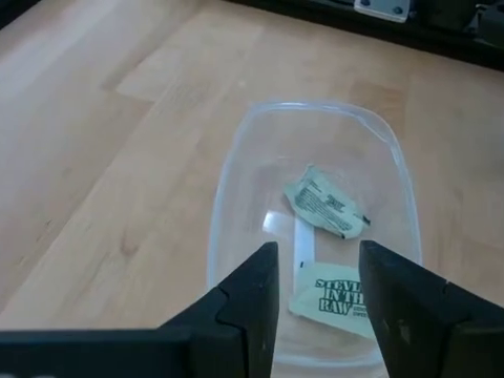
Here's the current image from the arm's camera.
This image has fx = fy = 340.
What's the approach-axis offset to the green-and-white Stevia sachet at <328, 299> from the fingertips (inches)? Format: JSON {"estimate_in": 1.8}
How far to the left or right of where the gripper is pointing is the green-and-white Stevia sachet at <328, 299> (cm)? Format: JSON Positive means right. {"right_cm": 1.1}
